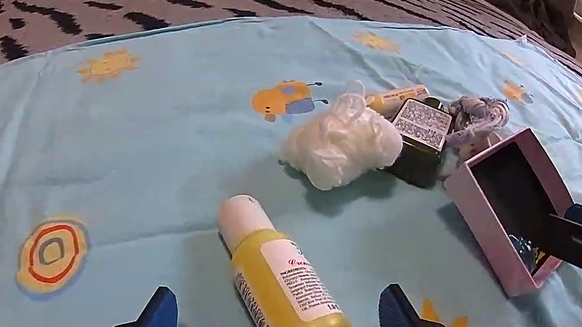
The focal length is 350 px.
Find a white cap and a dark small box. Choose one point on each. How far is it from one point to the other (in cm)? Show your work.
White cap: pixel (244, 219), depth ≈ 15.0 cm
Dark small box: pixel (420, 139), depth ≈ 19.3 cm
Difference in the image plane ≈ 10.9 cm
Depth difference = 19.3 − 15.0 = 4.3 cm
Distance = √(difference in the image plane² + depth difference²) = √(10.9² + 4.3²) = 11.7 cm
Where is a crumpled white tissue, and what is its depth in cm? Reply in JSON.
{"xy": [339, 147], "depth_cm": 17.2}
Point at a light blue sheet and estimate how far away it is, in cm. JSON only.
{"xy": [56, 156], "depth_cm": 19.2}
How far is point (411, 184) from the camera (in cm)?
20.0
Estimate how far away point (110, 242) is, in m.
0.15
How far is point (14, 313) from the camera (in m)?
0.12
